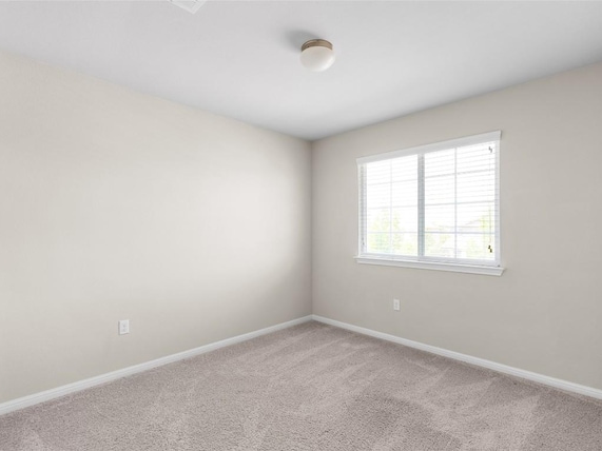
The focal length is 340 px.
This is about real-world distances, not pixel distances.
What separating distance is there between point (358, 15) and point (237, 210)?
235 cm

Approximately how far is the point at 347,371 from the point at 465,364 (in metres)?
1.09

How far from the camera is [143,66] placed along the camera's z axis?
8.41 ft

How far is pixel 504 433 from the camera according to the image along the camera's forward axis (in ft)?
6.72

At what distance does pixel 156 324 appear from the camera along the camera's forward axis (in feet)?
10.3

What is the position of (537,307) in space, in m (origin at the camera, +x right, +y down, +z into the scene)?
(1.91, 0.66, 2.71)

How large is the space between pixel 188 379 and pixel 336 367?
1.27 m

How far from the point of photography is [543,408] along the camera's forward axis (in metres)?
2.31

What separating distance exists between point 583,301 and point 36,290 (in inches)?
157

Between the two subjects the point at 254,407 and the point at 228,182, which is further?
the point at 228,182

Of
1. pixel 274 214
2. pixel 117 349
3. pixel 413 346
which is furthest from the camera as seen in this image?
pixel 274 214

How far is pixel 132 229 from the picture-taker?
2.97m

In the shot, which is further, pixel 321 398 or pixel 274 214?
pixel 274 214

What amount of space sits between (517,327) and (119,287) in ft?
11.0

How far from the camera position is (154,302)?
311 centimetres

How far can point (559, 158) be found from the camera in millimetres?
2596

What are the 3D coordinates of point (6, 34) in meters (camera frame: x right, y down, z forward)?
(-1.82, -1.19, 2.17)

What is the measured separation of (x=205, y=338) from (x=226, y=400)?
3.56ft

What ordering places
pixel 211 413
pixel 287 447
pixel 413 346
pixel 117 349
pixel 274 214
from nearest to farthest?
pixel 287 447 → pixel 211 413 → pixel 117 349 → pixel 413 346 → pixel 274 214

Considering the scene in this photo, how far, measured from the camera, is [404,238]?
367 centimetres

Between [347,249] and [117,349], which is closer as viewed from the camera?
[117,349]

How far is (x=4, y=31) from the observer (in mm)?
2137

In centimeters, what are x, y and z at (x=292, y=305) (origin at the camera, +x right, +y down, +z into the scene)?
(-10, 101, 436)
